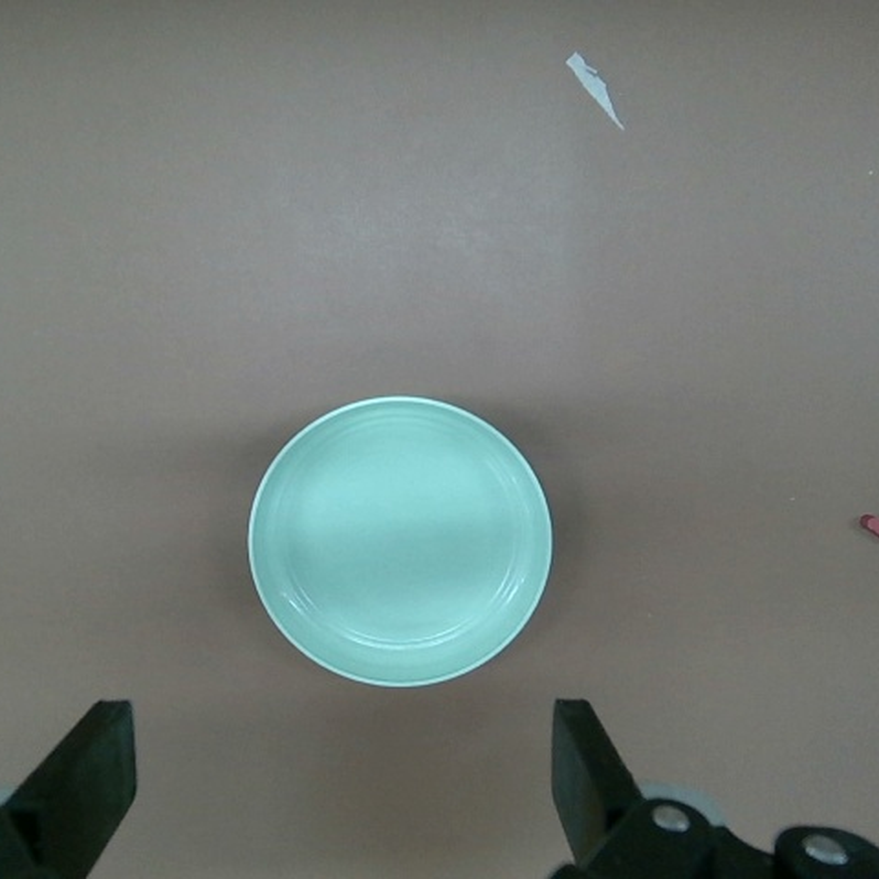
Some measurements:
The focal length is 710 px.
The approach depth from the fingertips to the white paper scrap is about 295 millimetres.
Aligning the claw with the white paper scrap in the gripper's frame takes 131 millimetres right and 268 millimetres up.
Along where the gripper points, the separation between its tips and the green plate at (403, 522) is 317 millimetres.
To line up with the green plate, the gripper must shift right.
